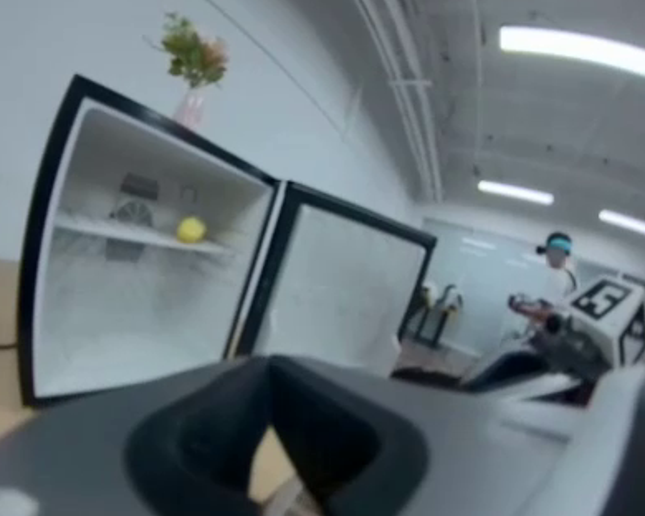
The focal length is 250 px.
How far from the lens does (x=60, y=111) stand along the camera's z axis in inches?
5.55

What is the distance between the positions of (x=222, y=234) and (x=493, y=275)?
4.525m

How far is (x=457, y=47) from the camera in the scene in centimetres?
212.1

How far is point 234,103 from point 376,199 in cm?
224.1

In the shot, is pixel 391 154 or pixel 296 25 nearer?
pixel 296 25

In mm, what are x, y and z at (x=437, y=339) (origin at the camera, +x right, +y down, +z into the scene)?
(1946, 1369, 4122)

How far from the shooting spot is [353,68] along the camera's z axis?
6.379 ft

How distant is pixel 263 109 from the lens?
1227 mm

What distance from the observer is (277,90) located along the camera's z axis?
50.03 inches

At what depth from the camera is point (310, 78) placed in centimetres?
149.4

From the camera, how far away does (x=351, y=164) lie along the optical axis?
2.290 metres

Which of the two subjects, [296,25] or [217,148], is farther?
[296,25]

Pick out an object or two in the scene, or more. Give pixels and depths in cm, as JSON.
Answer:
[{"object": "corn", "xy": [189, 229], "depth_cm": 39.2}]

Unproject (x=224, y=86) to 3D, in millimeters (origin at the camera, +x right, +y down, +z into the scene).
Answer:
(-442, -830, 969)

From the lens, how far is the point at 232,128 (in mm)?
1086

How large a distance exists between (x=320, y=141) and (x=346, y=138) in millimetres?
433

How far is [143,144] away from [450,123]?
14.270 ft

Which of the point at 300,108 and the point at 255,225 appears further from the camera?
the point at 300,108
